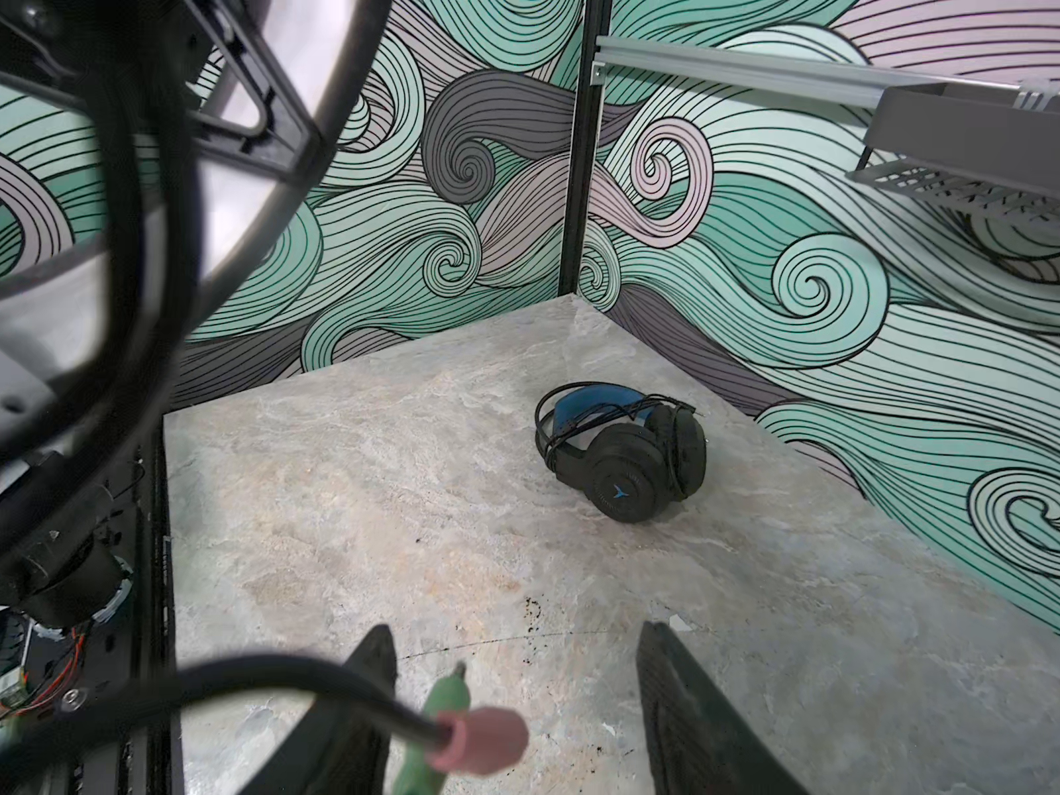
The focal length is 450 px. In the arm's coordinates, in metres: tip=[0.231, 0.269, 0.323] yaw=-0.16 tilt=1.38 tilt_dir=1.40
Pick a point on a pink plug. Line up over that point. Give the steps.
Pink plug: at (482, 739)
Where the gripper would land: below the image
Offset right in the image ≈ -0.006 m
Offset up in the image ≈ -0.015 m (measured in the arm's xy plane; from this camera angle, the point appears above the landing spot)
Image right, in the arm's axes = (cos(yaw), sin(yaw)) = (cos(-0.16), sin(-0.16)) = (0.987, -0.159)
Image up, in the arm's axes = (-sin(yaw), cos(yaw)) = (0.159, 0.987)
Move = offset right × image right + offset up × image up = -0.006 × (0.987, -0.159) + (-0.015) × (0.159, 0.987) = (-0.008, -0.014) m
Target = tip + move = (0.231, 0.269) + (-0.008, -0.014) = (0.223, 0.255) m
Length of the move = √((-0.008)² + (-0.014)²) = 0.016 m
Already lined up (within 0.02 m)? 0.016 < 0.02, so yes
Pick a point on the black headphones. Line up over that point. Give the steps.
Black headphones: at (626, 454)
Where the gripper would land: below the image
Offset right in the image ≈ 0.132 m
Offset up in the image ≈ 0.281 m
Image right, in the arm's axes = (cos(yaw), sin(yaw)) = (cos(-0.16), sin(-0.16)) = (0.987, -0.159)
Image up, in the arm's axes = (-sin(yaw), cos(yaw)) = (0.159, 0.987)
Move = offset right × image right + offset up × image up = 0.132 × (0.987, -0.159) + 0.281 × (0.159, 0.987) = (0.175, 0.256) m
Target = tip + move = (0.231, 0.269) + (0.175, 0.256) = (0.406, 0.525) m
Length of the move = √(0.175² + 0.256²) = 0.310 m
Already lined up (within 0.02 m)? 0.310 ≥ 0.02, so no
